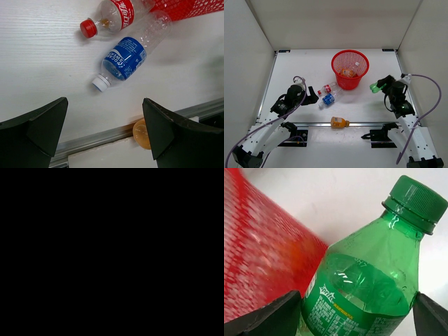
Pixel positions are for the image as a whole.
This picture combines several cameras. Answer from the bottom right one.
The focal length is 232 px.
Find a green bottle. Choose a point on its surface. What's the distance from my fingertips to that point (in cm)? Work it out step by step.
Where the fingertips would meet: pixel (356, 299), depth ≈ 14.9 cm
Green bottle: pixel (362, 299), depth ≈ 12.0 cm
Ahead = object depth - fingertip depth = 12.0 - 14.9 = -2.9 cm
Right of the fingertips ≈ 0.4 cm
Down from the fingertips ≈ -0.3 cm
Straight-line distance = √(ahead² + right² + down²) = √((-2.9)² + 0.4² + (-0.3)²) = 2.9 cm
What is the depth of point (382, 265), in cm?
12.0
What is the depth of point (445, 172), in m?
0.339
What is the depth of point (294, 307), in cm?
13.5
